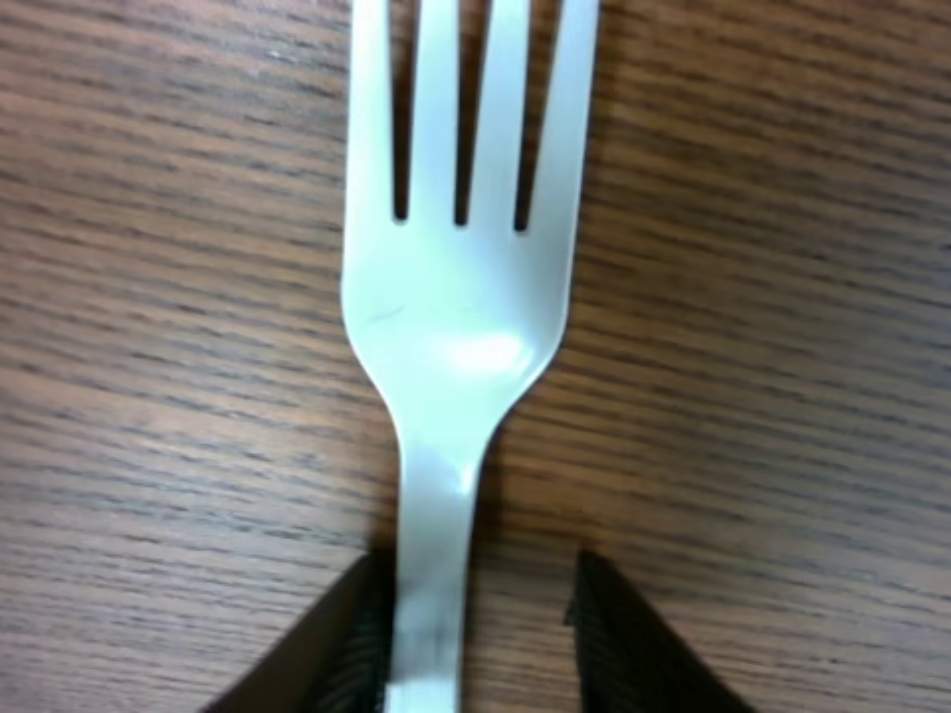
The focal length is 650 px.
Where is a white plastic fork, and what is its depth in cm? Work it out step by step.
Location: (454, 288)
Edges: (355, 351), (549, 358)
Size in the image = √((549 - 355)² + (358 - 351)²) = 194 px
Physical size ≈ 2.5 cm
Distance = focal length · physical size / size in the image = 650 · 2.5 / 194 = 8.4 cm
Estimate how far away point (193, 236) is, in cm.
8.1
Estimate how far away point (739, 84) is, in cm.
7.3
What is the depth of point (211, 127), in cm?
7.6
